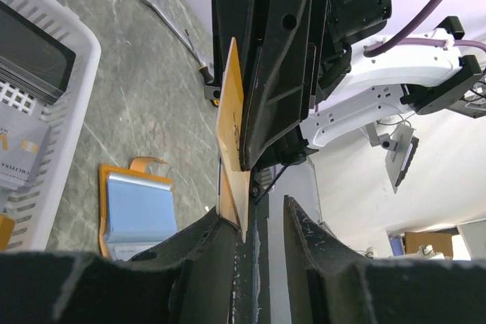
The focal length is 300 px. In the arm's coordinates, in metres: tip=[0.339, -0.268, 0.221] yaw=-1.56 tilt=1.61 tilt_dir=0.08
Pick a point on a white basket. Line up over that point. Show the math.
White basket: at (31, 207)
Spot straight below the gripper: (27, 279)
Gap right in the picture ≈ -0.034 m
Gap up in the picture ≈ 0.036 m
Picture right, in the arm's axes = (cos(yaw), sin(yaw)) = (cos(-1.56), sin(-1.56)) = (0.011, -1.000)
Picture up, in the arm's axes = (-sin(yaw), cos(yaw)) = (1.000, 0.011)
Move = gap right × picture right + gap up × picture up = -0.034 × (0.011, -1.000) + 0.036 × (1.000, 0.011) = (0.036, 0.034) m
New position = tip + move = (0.339, -0.268) + (0.036, 0.034) = (0.375, -0.234) m
Distance to move = √(0.036² + 0.034²) = 0.050 m
Lined up already (within 0.02 m)? 0.050 ≥ 0.02, so no
